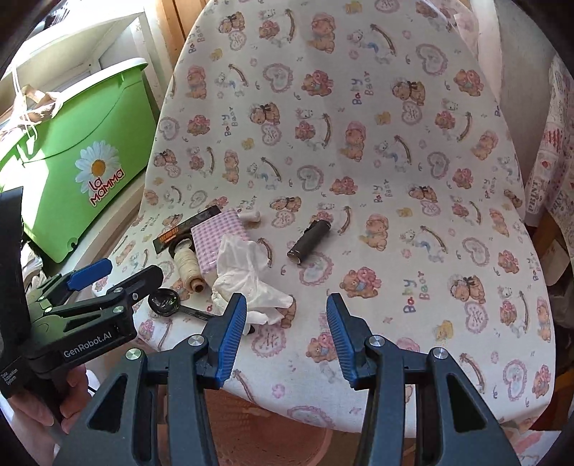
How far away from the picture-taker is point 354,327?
8.5 centimetres

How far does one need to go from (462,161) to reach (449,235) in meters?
0.110

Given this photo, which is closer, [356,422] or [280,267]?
[356,422]

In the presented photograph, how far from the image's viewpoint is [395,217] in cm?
20.7

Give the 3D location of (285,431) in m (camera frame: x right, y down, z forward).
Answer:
(-0.004, 0.447, 0.377)

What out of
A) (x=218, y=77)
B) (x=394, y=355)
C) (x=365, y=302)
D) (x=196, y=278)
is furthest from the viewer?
(x=218, y=77)

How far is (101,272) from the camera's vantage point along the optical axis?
16.5cm

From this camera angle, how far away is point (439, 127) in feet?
0.583

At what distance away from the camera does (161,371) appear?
0.061 metres

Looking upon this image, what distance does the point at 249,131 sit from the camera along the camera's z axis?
0.246 meters

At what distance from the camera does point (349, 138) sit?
22.2 centimetres

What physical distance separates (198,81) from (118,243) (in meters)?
0.274

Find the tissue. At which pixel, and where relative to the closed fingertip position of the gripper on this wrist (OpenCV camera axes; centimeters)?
(248,276), offset (-3.1, -1.0, 3.5)

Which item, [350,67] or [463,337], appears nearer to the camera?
[463,337]

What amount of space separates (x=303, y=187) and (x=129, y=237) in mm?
279

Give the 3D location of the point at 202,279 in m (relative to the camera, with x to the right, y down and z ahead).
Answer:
(-0.076, 0.033, 0.185)

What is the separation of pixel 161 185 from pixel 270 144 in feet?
0.642

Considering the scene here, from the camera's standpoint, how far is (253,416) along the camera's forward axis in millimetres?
404

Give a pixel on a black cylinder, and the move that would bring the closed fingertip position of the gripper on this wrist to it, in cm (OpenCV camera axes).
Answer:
(309, 242), offset (1.9, -3.6, 6.5)
